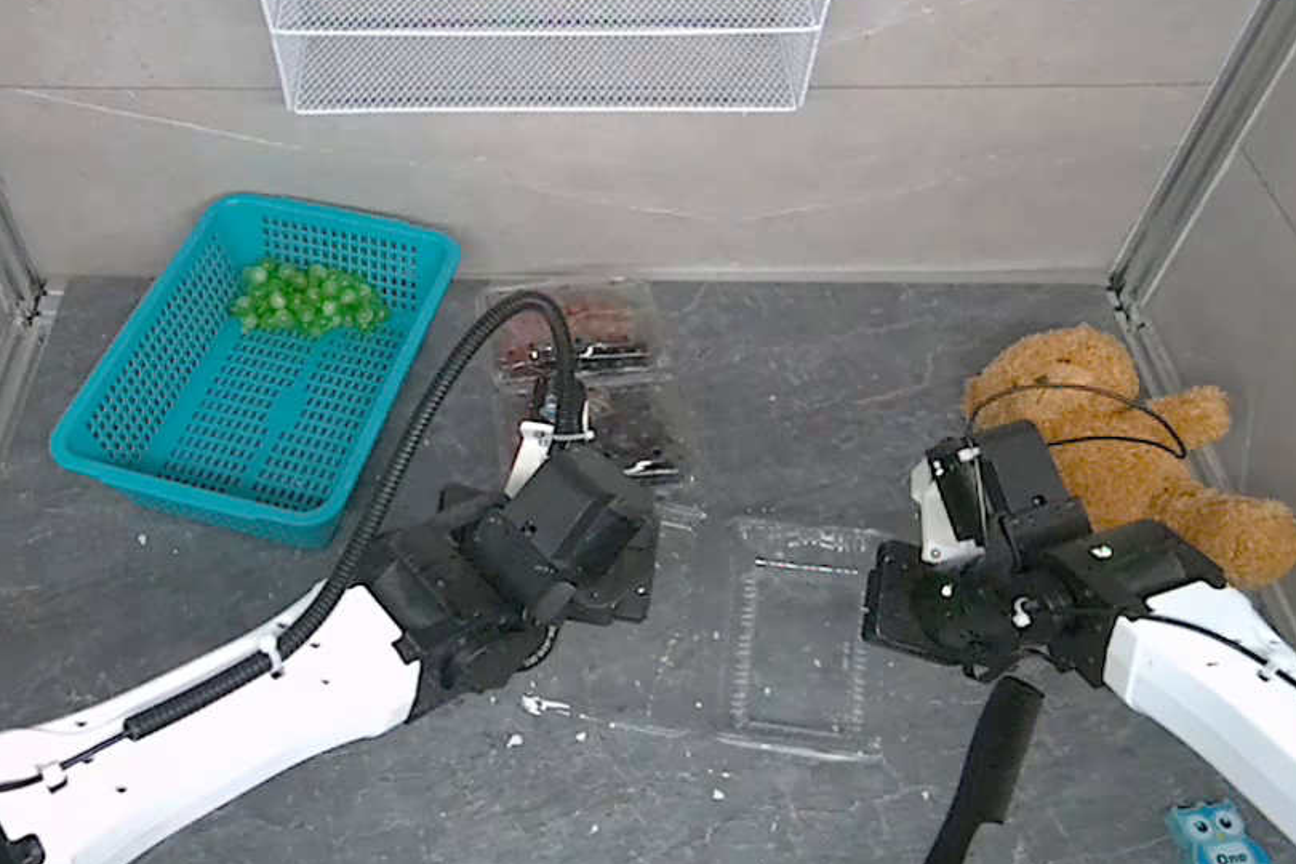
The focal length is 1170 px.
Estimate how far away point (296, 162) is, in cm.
115.1
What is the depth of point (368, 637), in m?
0.525
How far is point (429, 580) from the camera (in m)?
0.556
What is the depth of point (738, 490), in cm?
107.1
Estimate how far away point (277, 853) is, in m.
0.863
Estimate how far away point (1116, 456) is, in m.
0.987
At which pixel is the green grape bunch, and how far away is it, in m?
(300, 296), 1.155 m
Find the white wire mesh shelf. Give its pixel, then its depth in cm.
(354, 23), 95.5 cm
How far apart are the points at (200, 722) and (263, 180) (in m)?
0.776
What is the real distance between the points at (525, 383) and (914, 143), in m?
0.451
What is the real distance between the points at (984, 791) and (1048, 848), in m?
0.057
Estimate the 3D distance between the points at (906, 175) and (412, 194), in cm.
49.5
